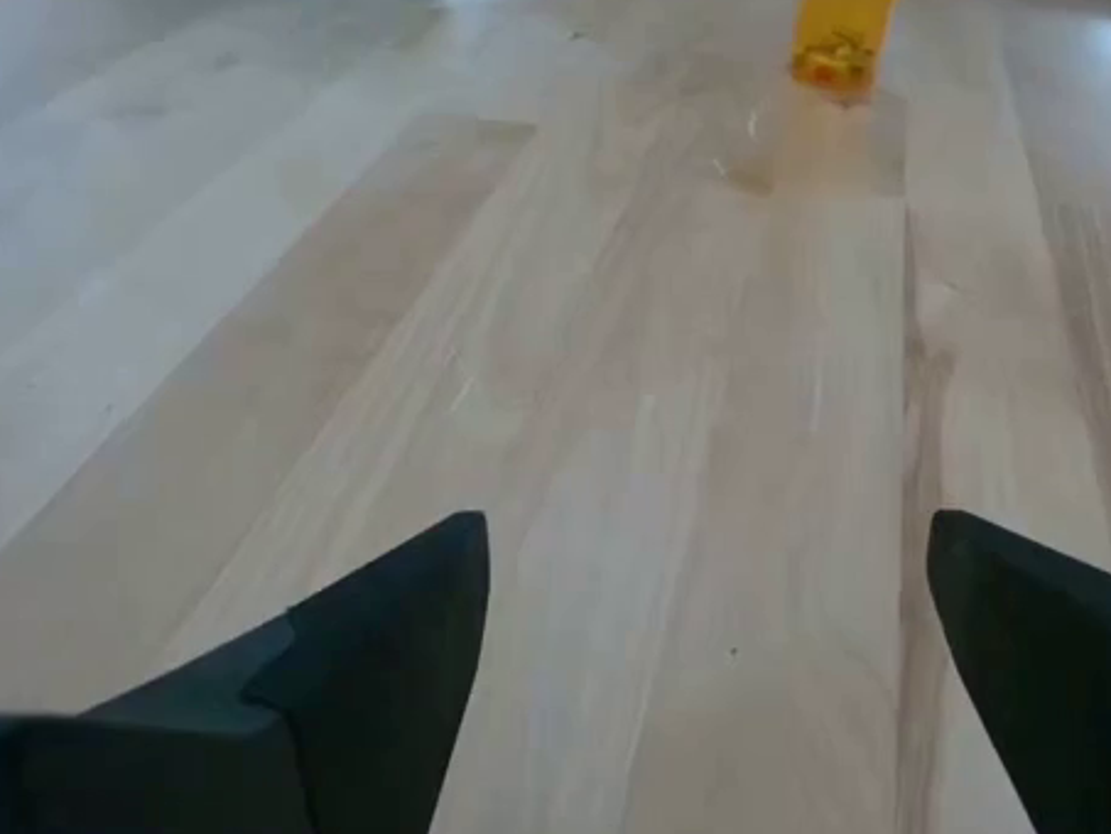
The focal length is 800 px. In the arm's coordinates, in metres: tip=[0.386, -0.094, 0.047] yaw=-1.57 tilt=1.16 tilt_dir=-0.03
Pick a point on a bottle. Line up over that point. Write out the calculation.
Bottle: at (835, 65)
Spot straight below the gripper: (674, 724)
Error right in the picture ≈ 0.075 m
Error up in the picture ≈ 0.285 m
Picture right, in the arm's axes = (cos(yaw), sin(yaw)) = (cos(-1.57), sin(-1.57)) = (0.001, -1.000)
Picture up, in the arm's axes = (-sin(yaw), cos(yaw)) = (1.000, 0.001)
Move = error right × picture right + error up × picture up = 0.075 × (0.001, -1.000) + 0.285 × (1.000, 0.001) = (0.285, -0.075) m
Target = tip + move = (0.386, -0.094) + (0.285, -0.075) = (0.671, -0.169) m
Distance to move = √(0.285² + (-0.075)²) = 0.295 m
Lined up before the move (within 0.02 m)? 0.295 ≥ 0.02, so no
